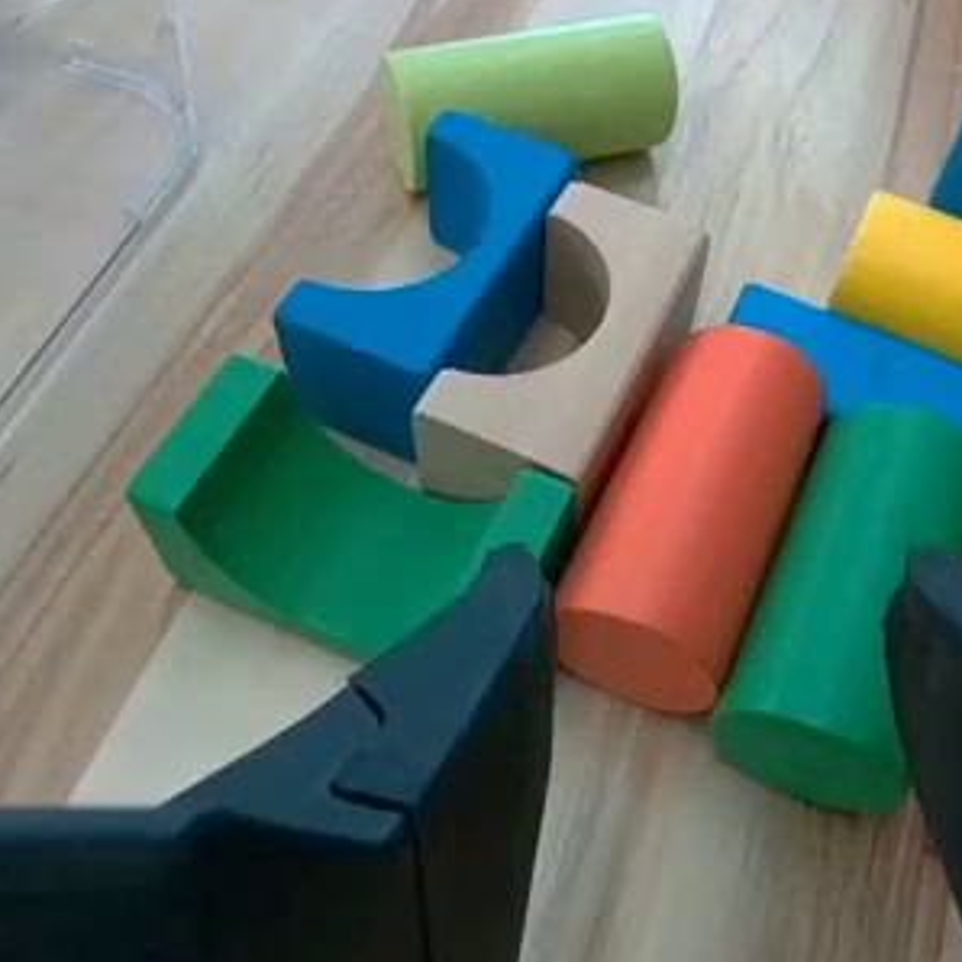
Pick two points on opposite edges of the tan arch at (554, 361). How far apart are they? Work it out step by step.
Physical size ≈ 5.9 cm
Opposite edges: (479, 499), (642, 205)
Apparent size = √((642 - 479)² + (499 - 205)²) = 336 px
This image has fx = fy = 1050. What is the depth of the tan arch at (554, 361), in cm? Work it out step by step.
Distance from the camera = focal length × physical size / apparent size = 1050 × 5.9 / 336 = 18.4 cm
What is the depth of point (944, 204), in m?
0.23
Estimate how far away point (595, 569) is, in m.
0.15
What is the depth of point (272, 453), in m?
0.17
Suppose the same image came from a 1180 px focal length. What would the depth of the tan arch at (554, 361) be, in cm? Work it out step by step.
Distance from the camera = focal length × physical size / apparent size = 1180 × 5.9 / 336 = 20.7 cm
